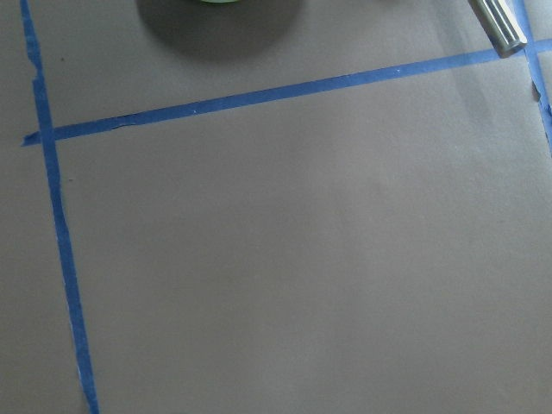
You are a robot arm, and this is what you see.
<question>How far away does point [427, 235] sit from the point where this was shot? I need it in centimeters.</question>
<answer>About 32.0 cm</answer>
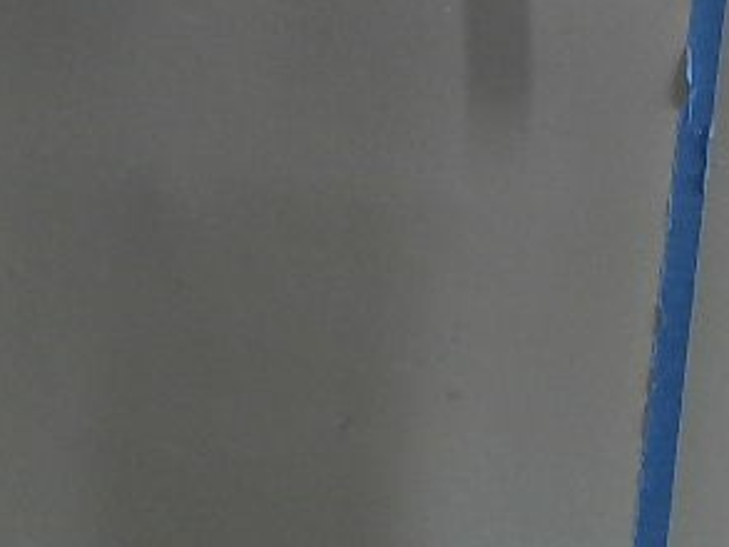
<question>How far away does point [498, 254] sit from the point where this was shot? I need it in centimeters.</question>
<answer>About 33.8 cm</answer>
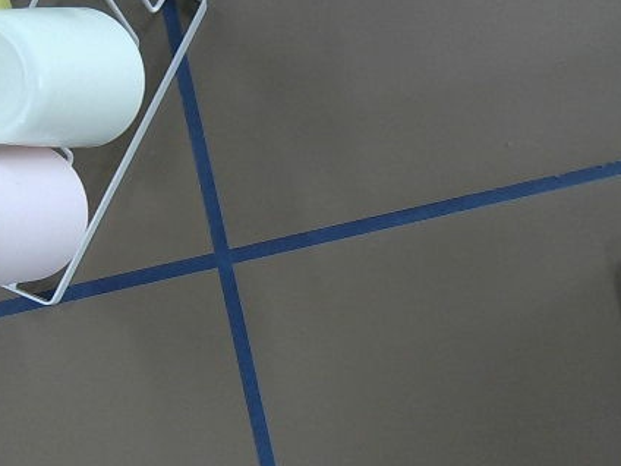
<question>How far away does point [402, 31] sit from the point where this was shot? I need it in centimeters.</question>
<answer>About 47.3 cm</answer>
